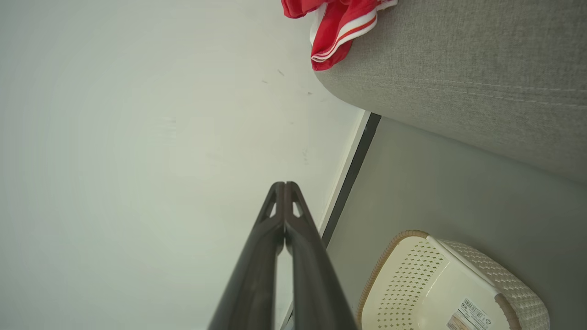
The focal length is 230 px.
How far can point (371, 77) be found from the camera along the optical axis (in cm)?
26.7

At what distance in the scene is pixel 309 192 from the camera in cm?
76.3

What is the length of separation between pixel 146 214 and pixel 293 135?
514 mm

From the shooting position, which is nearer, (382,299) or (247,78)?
(382,299)

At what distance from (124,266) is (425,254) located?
3.015 ft

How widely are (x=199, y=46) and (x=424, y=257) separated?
678 mm

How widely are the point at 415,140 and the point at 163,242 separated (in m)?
0.831

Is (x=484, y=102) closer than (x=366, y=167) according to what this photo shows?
Yes

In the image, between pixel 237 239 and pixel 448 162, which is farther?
pixel 237 239

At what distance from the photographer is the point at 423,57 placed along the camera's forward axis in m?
0.185

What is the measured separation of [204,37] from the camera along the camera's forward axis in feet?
1.654

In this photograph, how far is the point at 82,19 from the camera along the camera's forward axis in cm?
43.7

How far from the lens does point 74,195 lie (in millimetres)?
600

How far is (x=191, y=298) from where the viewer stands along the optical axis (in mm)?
882

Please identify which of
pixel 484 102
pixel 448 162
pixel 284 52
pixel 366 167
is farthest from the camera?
pixel 366 167

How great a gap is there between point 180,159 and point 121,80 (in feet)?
0.746

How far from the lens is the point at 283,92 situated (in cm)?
59.8

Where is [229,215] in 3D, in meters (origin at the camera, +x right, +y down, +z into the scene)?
(-0.219, 0.114, 0.741)

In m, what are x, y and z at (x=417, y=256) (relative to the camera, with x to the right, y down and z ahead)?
(0.245, 0.152, 0.440)

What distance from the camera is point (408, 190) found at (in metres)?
0.576

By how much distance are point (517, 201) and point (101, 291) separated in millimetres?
1216

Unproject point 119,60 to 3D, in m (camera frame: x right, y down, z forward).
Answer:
(-0.401, -0.274, 0.488)

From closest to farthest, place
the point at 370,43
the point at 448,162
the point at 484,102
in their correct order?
1. the point at 484,102
2. the point at 370,43
3. the point at 448,162
